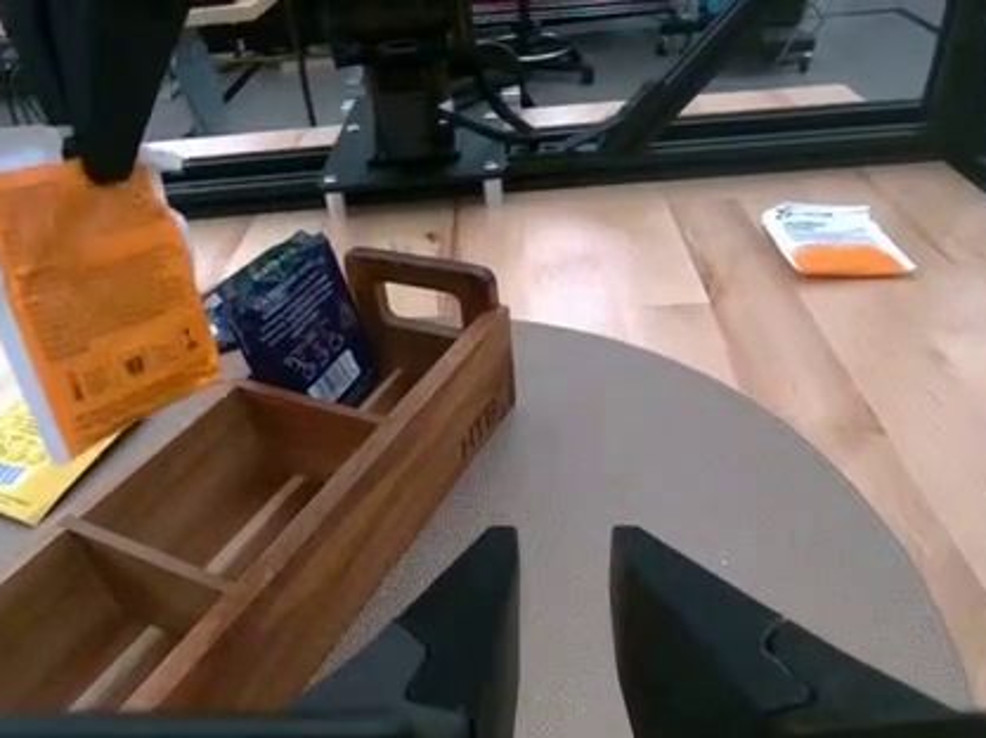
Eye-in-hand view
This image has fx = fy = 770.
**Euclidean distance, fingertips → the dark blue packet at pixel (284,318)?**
Something like 21.1 centimeters.

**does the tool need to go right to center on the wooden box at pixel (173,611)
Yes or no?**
No.

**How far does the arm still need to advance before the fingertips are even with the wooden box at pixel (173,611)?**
About 10.1 centimeters, forward only.

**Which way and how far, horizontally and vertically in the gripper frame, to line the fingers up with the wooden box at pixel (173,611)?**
Move the gripper 10.8 centimeters to the left and 7.4 centimeters down.

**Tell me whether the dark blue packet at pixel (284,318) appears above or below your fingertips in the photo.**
In the photo, the dark blue packet at pixel (284,318) is above the fingertips.

